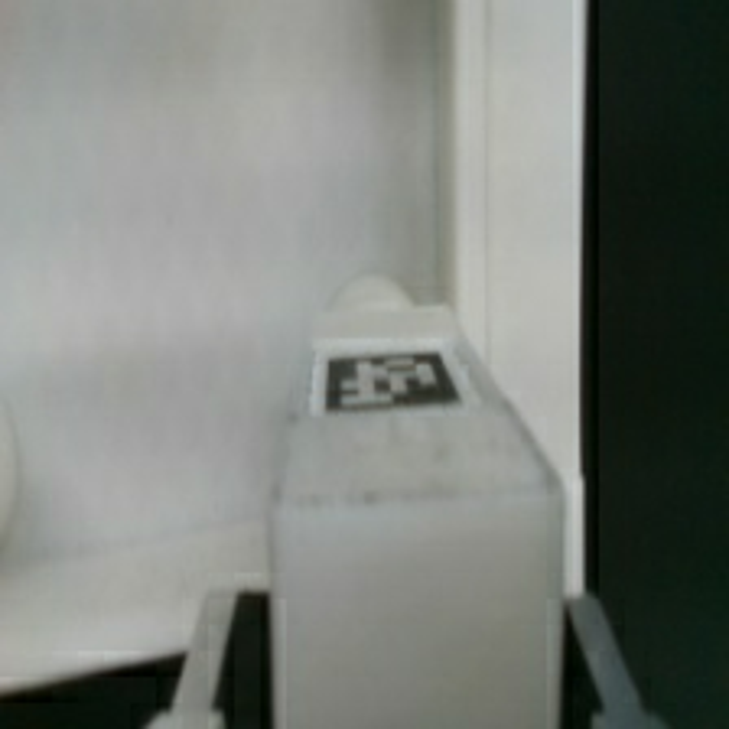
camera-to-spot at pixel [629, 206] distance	14.0 centimeters.
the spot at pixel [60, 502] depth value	14.5 centimeters.
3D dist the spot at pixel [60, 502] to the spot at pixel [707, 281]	18.5 centimeters.
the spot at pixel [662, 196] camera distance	14.0 centimeters.
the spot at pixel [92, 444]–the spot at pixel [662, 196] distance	16.1 centimeters.
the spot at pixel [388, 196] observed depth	13.7 centimeters.
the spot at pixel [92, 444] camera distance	14.3 centimeters.
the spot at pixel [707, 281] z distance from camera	14.4 centimeters.
